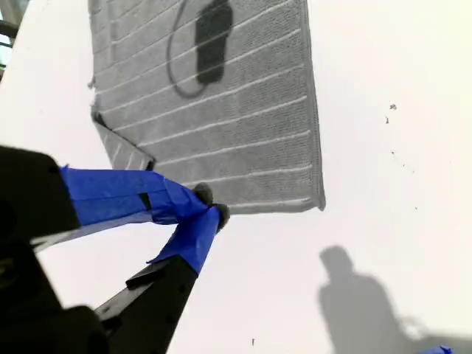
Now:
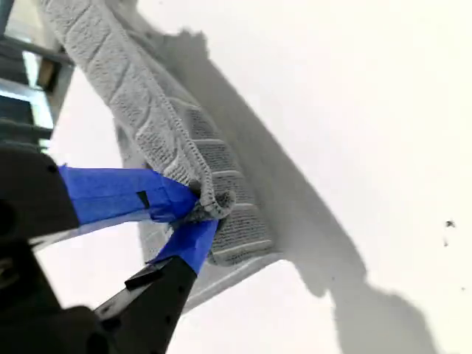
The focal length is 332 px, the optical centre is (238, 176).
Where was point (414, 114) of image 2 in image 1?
[386, 23]
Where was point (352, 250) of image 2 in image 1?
[318, 134]
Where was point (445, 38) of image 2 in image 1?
out of view
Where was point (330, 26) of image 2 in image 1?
out of view
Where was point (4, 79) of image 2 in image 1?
out of view
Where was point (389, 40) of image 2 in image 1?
out of view
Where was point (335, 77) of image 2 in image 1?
out of view
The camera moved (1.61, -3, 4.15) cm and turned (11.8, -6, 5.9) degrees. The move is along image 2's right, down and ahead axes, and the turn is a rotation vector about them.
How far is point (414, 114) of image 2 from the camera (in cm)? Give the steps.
Match in image 1: (386, 23)
Lens distortion: small
Without the rotation = (386, 23) rotated by (-11.8, 6, -5.9) degrees = (404, 79)
Shift in y = 79 − 114 = -35 px
Pixels from centre = 79 − 176 = -97 px
Depth = (focal length × move down − pixels from centre × move ahead) ÷ shift = (332 × (-3) − (-97) × 4.15) ÷ (-35) = (-996 − (-402.55)) ÷ (-35) = -593.45 ÷ (-35) = 17.0 cm
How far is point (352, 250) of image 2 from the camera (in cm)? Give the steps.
Match in image 1: (318, 134)
Lens distortion: small
Without the rotation = (318, 134) rotated by (-11.8, 6, -5.9) degrees = (354, 192)
Shift in y = 192 − 250 = -58 px
Pixels from centre = 192 − 176 = 16 px
Depth = (focal length × move down − pixels from centre × move ahead) ÷ shift = (332 × (-3) − 16 × 4.15) ÷ (-58) = (-996 − 66.4) ÷ (-58) = -1062.4 ÷ (-58) = 18.3 cm
